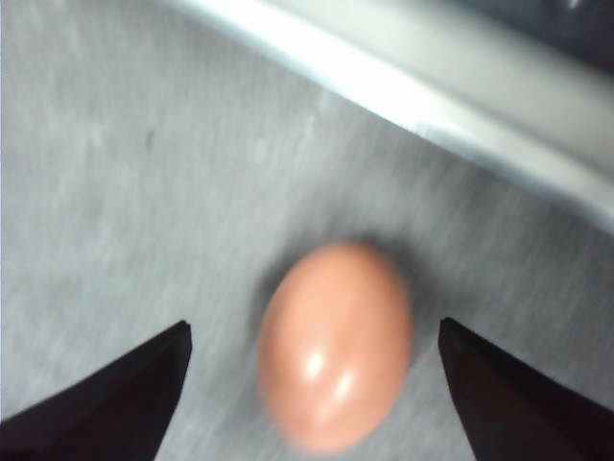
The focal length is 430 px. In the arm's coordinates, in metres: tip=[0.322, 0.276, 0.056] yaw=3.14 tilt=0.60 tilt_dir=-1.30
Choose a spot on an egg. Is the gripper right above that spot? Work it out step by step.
Egg: pixel (336, 336)
Where the gripper would land: (318, 333)
Gap right in the picture ≈ 0.007 m
Gap up in the picture ≈ 0.000 m
Picture right, in the arm's axes = (cos(yaw), sin(yaw)) = (cos(3.14), sin(3.14)) = (-1.000, 0.002)
Picture up, in the arm's axes = (-sin(yaw), cos(yaw)) = (-0.002, -1.000)
Move = gap right × picture right + gap up × picture up = 0.007 × (-1.000, 0.002) + 0.000 × (-0.002, -1.000) = (-0.007, 0.000) m
Goal = tip + move = (0.322, 0.276) + (-0.007, 0.000) = (0.315, 0.276) m
Distance to move = √((-0.007)² + 0.000²) = 0.007 m
Lined up (within 0.02 m)? 0.007 < 0.02, so yes
